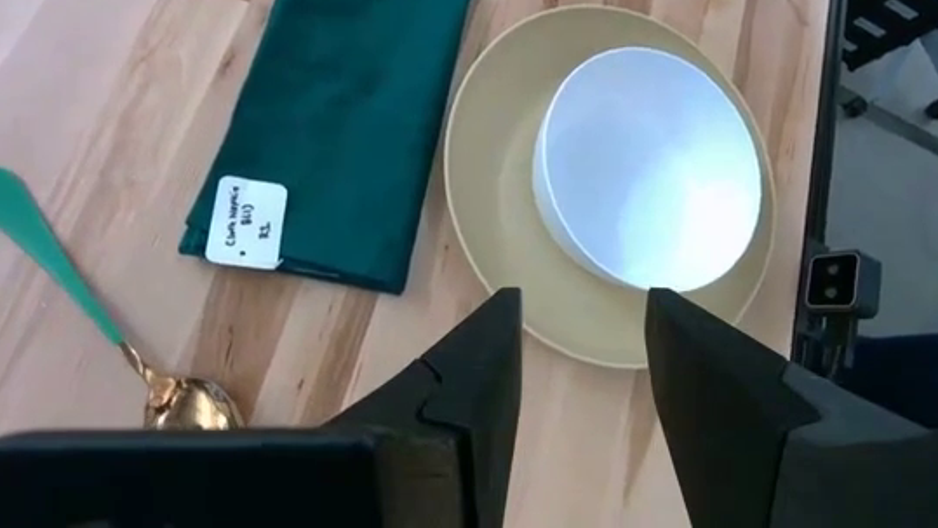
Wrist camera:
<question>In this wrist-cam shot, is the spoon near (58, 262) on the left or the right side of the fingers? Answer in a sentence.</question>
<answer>To center on the spoon near (58, 262), the arm must translate left.</answer>
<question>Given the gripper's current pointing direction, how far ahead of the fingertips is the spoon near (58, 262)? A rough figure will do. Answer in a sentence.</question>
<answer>Only counting the approach direction, the spoon near (58, 262) is forward of the fingertip plane by 6 in.</answer>
